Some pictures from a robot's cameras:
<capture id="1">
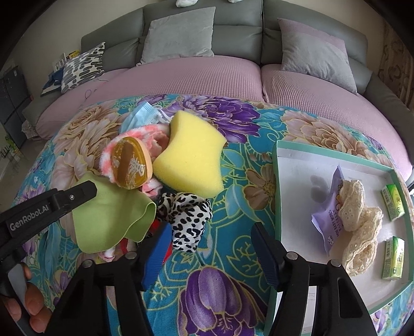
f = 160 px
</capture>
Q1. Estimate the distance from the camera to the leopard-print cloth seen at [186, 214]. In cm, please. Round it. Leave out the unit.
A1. 12

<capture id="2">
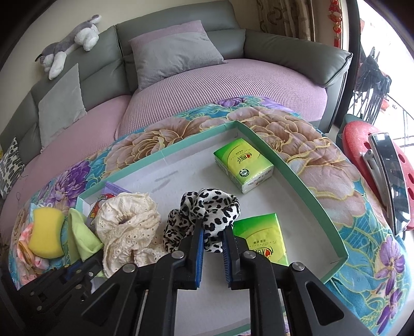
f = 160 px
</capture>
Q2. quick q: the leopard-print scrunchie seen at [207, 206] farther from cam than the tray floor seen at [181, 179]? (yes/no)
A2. no

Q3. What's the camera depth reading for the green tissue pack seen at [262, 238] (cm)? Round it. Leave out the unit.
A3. 13

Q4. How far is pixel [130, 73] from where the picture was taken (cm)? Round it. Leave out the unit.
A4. 64

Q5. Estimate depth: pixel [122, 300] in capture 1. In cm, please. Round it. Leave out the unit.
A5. 4

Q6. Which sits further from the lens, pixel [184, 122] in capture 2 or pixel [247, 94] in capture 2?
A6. pixel [247, 94] in capture 2

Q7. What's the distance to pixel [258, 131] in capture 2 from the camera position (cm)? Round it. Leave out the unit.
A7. 24

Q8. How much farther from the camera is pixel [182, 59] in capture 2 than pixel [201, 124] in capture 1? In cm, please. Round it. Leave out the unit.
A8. 34

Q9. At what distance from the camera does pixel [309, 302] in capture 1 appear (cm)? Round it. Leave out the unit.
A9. 11

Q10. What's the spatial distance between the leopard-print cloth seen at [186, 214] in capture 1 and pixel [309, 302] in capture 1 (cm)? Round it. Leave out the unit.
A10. 16

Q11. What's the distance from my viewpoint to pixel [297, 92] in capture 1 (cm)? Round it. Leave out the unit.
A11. 36

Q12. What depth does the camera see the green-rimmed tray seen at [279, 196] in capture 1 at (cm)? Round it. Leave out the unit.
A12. 15

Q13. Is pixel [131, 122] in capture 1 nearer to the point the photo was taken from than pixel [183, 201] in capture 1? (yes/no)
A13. no

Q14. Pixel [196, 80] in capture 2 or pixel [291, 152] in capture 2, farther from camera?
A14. pixel [196, 80] in capture 2

